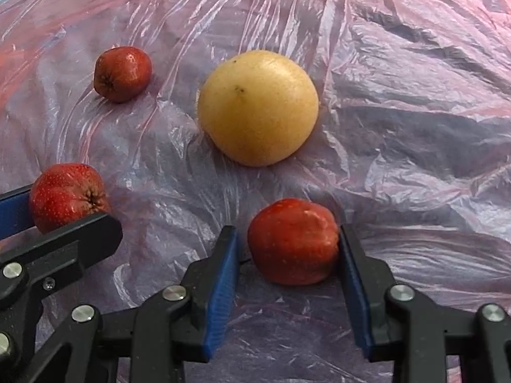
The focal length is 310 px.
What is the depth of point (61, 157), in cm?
13.3
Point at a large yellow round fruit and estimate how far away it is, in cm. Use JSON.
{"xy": [258, 104], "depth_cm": 11.9}
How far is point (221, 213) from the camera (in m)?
0.127
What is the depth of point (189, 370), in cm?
9.3
